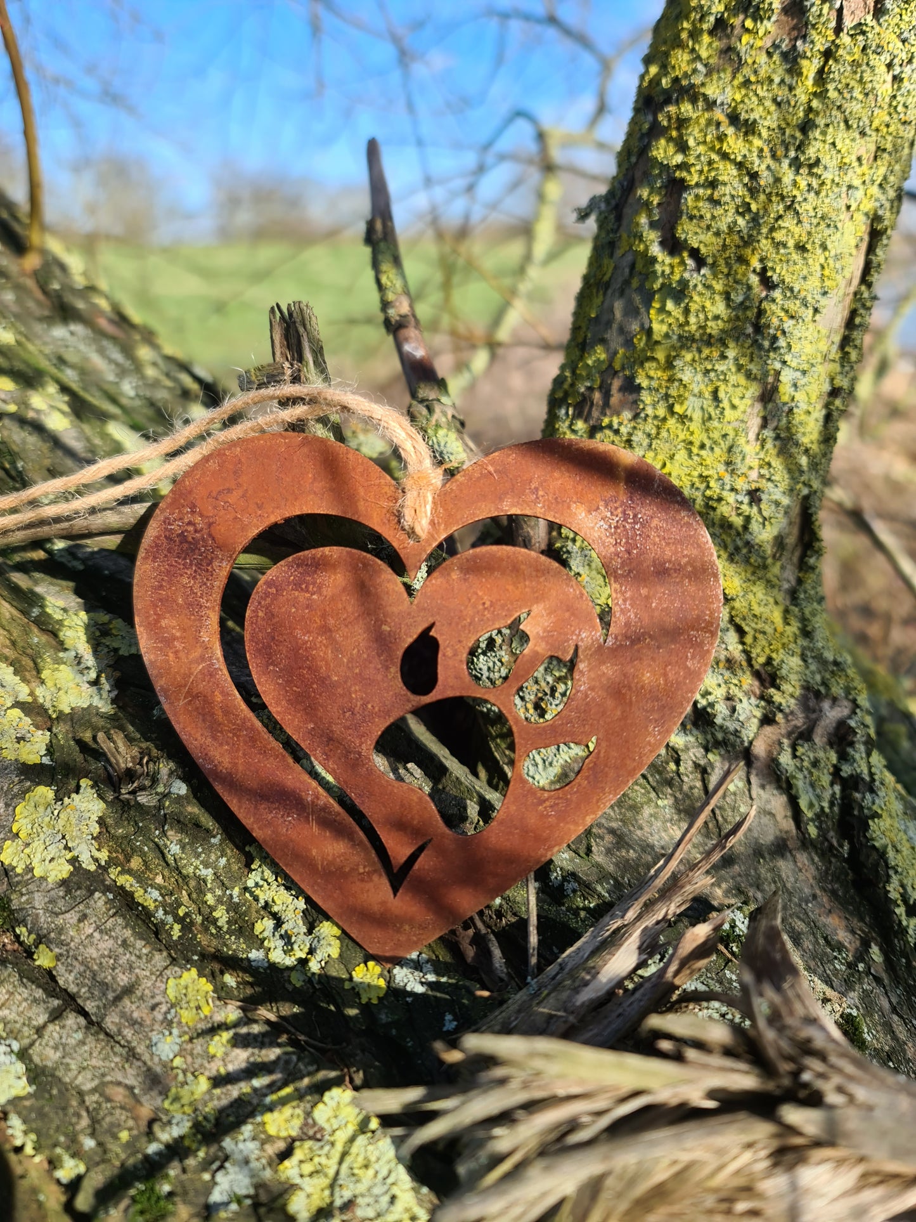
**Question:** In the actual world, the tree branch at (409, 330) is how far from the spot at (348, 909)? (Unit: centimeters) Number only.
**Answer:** 12.3

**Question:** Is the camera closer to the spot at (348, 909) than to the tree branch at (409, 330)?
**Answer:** Yes.

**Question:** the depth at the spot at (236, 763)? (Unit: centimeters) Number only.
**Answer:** 17.6

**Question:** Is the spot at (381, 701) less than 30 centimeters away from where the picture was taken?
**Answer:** Yes.

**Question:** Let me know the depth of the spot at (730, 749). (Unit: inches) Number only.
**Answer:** 8.2

